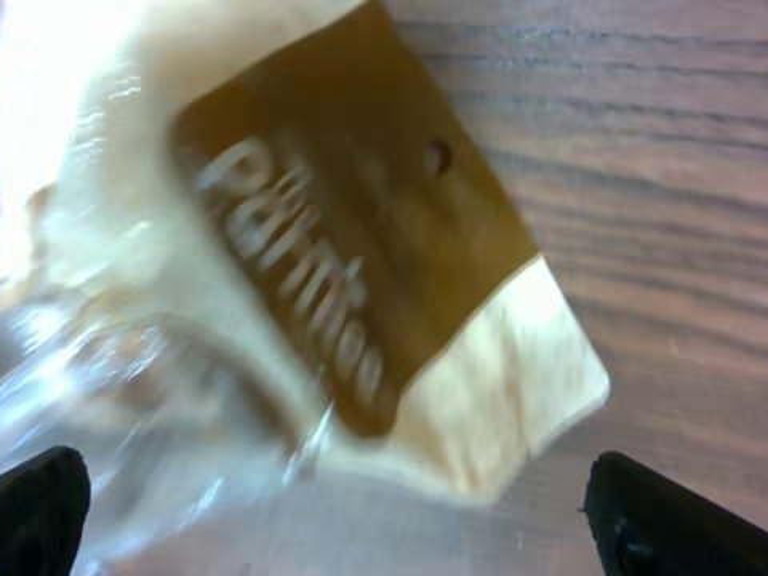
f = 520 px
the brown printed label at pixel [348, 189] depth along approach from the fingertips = 1.0in.
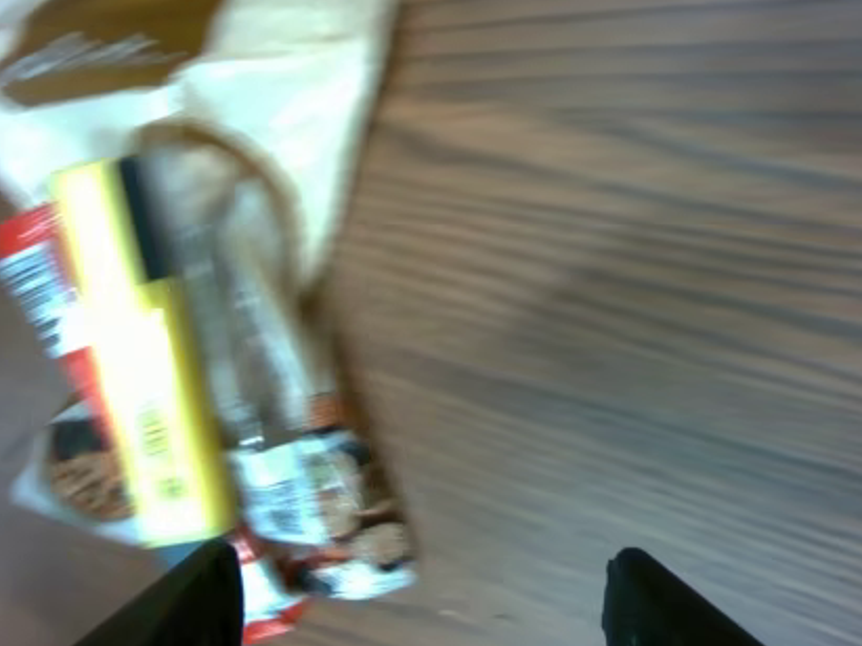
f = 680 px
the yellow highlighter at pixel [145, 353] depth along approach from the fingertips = 3.7in.
